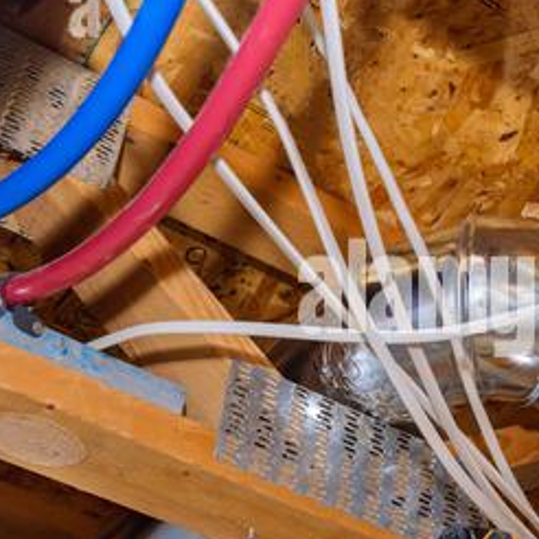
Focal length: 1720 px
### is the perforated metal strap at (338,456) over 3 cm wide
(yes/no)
yes

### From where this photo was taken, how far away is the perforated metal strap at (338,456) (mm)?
1329

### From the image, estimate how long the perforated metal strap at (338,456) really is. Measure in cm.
21.8

